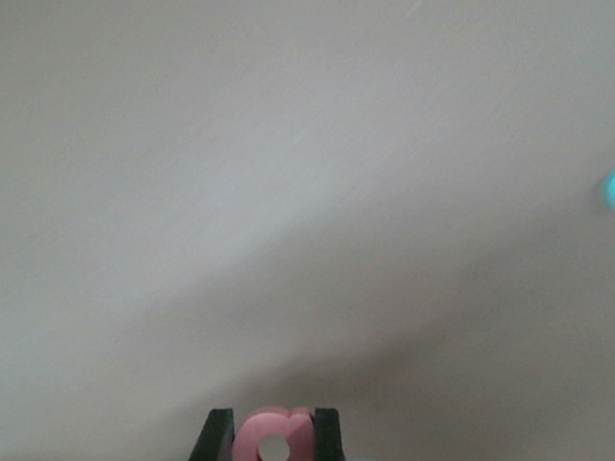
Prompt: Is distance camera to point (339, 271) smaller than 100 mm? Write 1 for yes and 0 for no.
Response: 0

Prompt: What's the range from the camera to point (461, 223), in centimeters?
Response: Somewhere near 23.4 cm.

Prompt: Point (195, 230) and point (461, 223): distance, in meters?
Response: approx 0.123 m

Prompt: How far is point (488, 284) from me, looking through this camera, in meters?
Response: Maybe 0.235 m.

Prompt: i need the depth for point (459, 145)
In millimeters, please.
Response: I'd estimate 234 mm.

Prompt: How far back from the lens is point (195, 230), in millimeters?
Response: Roughly 235 mm.

